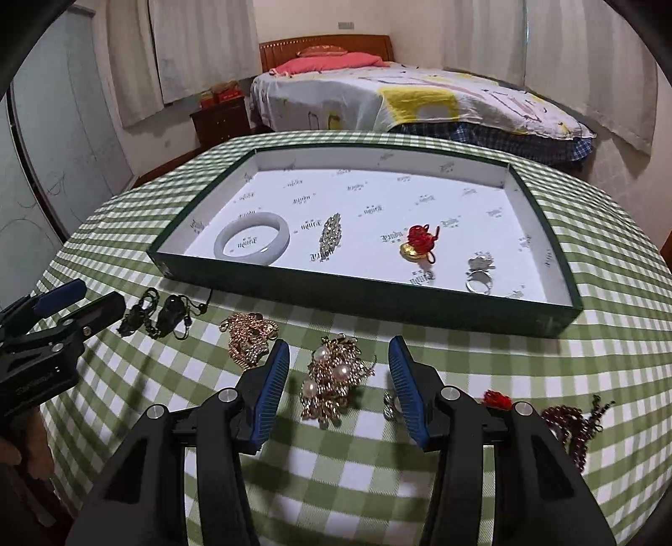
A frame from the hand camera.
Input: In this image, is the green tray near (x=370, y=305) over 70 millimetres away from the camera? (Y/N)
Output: Y
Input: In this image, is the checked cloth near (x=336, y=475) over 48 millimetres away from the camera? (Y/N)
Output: Y
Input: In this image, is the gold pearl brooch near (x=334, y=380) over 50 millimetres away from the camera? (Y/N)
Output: Y
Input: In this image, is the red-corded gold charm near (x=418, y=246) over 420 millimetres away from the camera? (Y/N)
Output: N
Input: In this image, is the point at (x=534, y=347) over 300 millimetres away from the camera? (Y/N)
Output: N
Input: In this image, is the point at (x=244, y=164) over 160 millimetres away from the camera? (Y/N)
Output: Y
